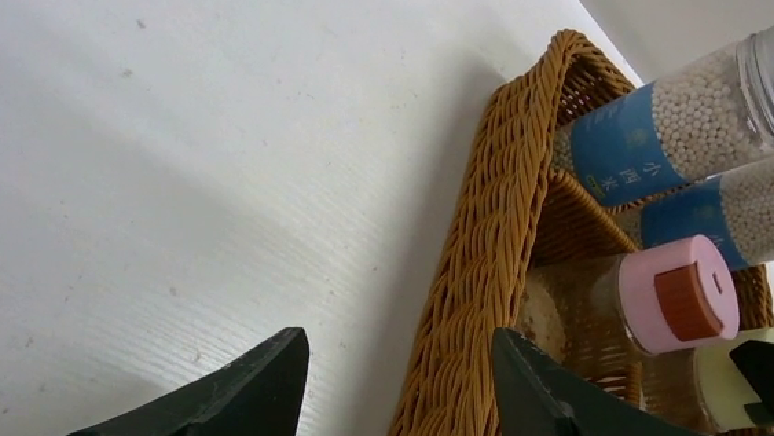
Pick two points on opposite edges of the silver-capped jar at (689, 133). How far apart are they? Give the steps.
Real size ≈ 5.6 cm
Opposite edges: (665, 75), (707, 175)
Size in the image = √((707 − 665)² + (175 − 75)²) = 108 px
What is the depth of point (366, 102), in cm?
28.4
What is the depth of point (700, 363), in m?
0.27
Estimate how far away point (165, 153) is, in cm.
20.7
